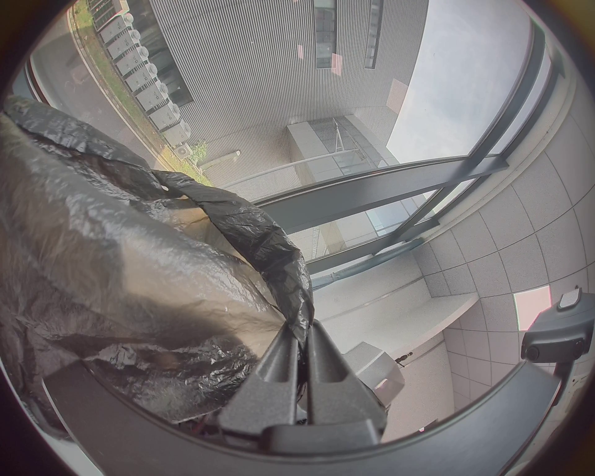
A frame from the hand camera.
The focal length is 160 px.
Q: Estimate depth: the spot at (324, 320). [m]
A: 2.72 m
